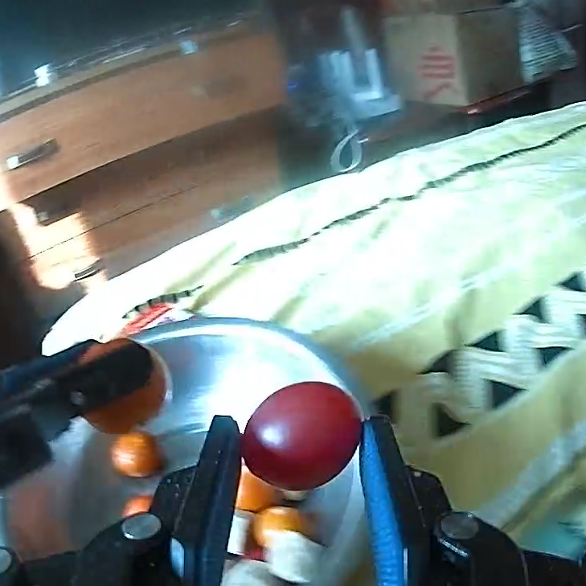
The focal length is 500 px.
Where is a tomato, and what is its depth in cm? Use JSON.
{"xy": [298, 440], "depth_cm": 11.3}
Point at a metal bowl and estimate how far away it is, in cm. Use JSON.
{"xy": [222, 364], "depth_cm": 42.0}
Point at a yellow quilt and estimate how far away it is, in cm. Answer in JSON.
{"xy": [508, 306], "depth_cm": 50.2}
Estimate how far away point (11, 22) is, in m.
1.014
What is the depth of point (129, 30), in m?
1.127
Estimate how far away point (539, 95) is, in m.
1.734
